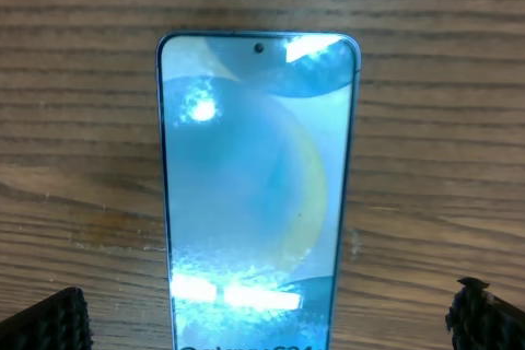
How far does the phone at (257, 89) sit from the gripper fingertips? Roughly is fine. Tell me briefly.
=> About 79 mm from the phone at (257, 89).
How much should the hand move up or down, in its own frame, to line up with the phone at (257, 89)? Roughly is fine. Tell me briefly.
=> Go 45 mm up.
